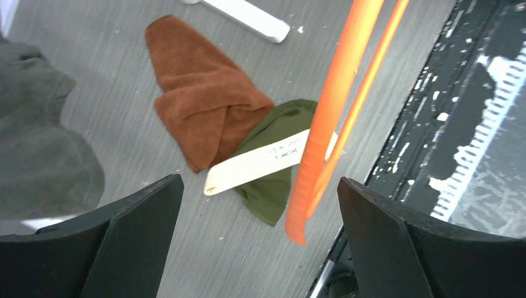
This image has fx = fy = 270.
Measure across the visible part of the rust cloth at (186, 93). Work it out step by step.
Physical size ≈ 14.6 cm
Endpoints: (161, 119), (225, 55)
Size in the image = sqrt((225 - 161)^2 + (119 - 55)^2) = 91 px
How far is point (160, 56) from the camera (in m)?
0.452
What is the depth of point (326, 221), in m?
0.428
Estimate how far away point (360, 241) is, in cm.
11.4
